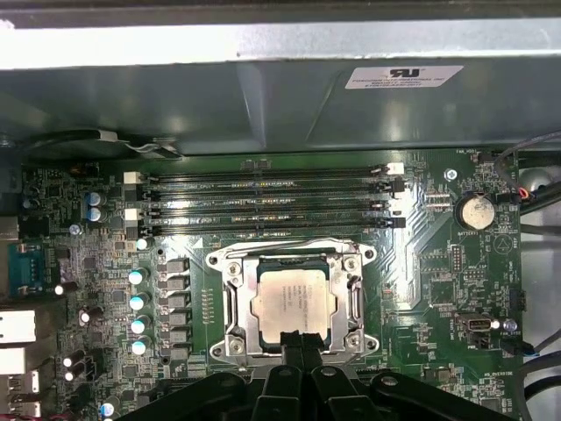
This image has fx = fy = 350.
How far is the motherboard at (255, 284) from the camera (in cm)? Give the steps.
Physical size ~ 31.0 cm
Opposite edges: (10, 285), (520, 284)
Size in the image = sqrt((520 - 10)**2 + (285 - 284)**2) = 510 px
Distance = focal length * physical size / size in the image = 350 * 31.0 / 510 = 21.3 cm
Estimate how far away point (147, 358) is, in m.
0.213
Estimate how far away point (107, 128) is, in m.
0.161
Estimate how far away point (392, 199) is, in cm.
20.2
